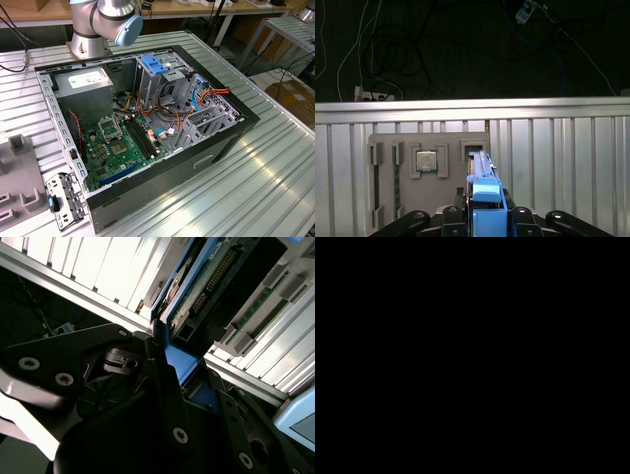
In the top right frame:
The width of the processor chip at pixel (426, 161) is 36 millimetres.
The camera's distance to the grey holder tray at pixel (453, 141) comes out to 340 millimetres.
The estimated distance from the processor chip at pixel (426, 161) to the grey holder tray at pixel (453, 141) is 56 millimetres.
